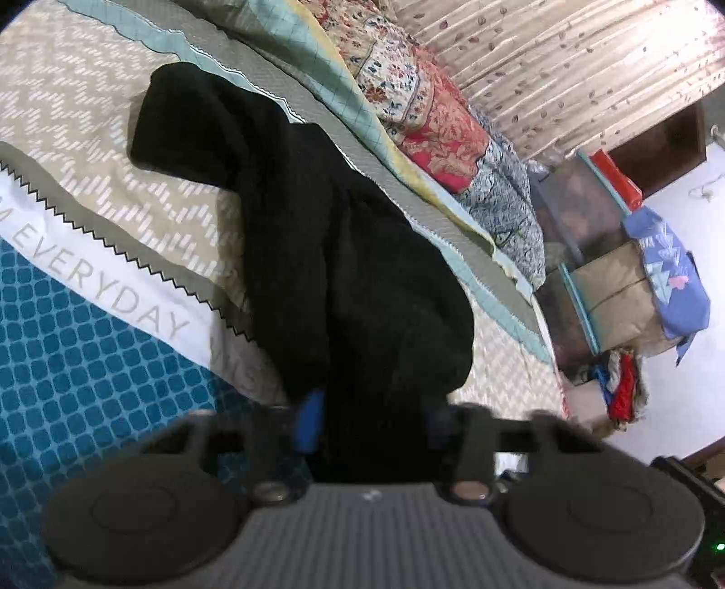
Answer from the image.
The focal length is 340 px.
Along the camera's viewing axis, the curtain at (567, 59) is 93.6 cm out.
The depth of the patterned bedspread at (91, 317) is 13.7 cm.
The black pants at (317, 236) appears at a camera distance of 20.9 cm.
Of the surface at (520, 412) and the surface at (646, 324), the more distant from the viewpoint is the surface at (646, 324).
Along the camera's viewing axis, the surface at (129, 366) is 14.5 cm out.
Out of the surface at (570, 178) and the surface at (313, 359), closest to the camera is the surface at (313, 359).
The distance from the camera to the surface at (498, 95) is 115.2 cm.
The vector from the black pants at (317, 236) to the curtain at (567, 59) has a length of 151.1 cm.
